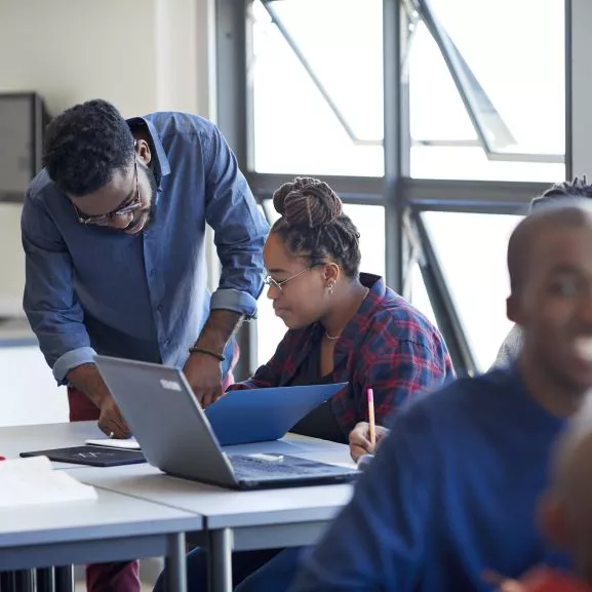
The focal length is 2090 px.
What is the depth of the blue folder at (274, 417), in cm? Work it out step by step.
Endpoints: (204, 409), (331, 398)
Actual size ≈ 27.3 cm
Size in pixels = √((331 - 204)² + (409 - 398)²) = 127 px
Distance from the camera = focal length × actual size / size in pixels = 2090 × 27.3 / 127 = 449.3 cm
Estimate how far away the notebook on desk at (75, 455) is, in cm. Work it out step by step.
Endpoints: (28, 451), (140, 463)
Actual size ≈ 24.2 cm
Size in pixels = √((140 - 28)² + (463 - 451)²) = 113 px
Distance from the camera = focal length × actual size / size in pixels = 2090 × 24.2 / 113 = 447.6 cm
